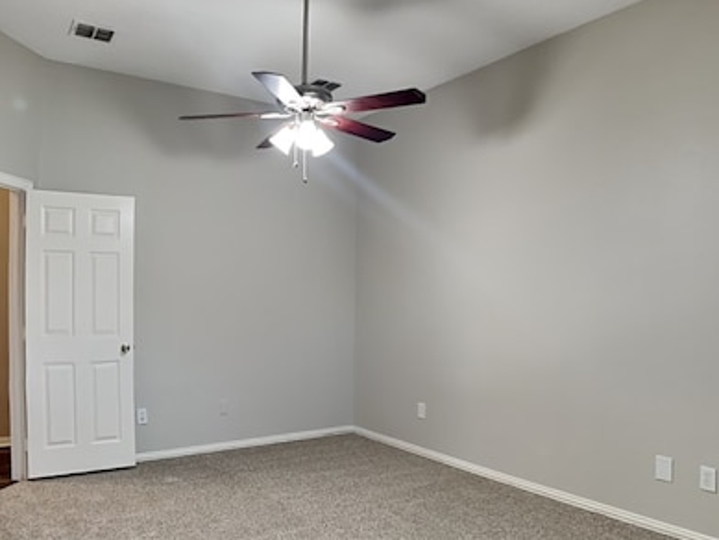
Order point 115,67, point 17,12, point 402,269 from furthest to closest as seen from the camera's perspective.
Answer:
point 402,269, point 115,67, point 17,12

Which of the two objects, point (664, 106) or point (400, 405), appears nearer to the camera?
point (664, 106)

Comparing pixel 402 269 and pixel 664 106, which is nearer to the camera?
pixel 664 106

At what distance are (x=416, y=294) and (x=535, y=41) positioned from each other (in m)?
2.00

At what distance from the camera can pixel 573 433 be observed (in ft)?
13.5

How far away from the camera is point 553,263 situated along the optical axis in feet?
14.2

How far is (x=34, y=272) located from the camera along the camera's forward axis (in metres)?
4.12

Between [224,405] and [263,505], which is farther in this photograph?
[224,405]

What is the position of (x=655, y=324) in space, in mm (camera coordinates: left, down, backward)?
(-1637, 317, -3766)

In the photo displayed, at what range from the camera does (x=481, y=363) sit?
15.5 ft

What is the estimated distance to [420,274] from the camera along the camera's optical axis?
5254 mm

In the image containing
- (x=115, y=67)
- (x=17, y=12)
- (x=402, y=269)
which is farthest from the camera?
(x=402, y=269)

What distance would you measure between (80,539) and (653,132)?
3857 mm

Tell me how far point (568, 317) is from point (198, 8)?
2.96m

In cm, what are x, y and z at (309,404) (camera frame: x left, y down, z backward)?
(46, 122, -564)

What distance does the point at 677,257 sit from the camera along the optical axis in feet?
12.1

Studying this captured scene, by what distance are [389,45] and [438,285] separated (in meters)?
1.81

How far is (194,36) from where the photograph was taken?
4.14 metres

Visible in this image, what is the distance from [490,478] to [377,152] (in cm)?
288

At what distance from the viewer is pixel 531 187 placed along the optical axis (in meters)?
4.48

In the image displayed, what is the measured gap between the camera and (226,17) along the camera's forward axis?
3912mm

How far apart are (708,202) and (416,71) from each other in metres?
2.24

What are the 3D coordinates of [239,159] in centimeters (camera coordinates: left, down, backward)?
(103, -93, -533)
